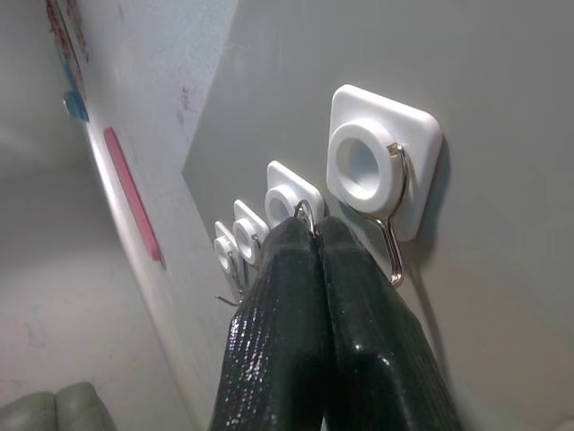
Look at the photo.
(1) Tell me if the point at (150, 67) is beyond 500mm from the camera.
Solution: no
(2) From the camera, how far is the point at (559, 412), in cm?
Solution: 8.6cm
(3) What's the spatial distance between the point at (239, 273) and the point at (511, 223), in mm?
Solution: 209mm
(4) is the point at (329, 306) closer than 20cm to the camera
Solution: yes
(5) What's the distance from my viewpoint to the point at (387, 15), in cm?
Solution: 9.1cm
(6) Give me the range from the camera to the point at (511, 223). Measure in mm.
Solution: 81mm
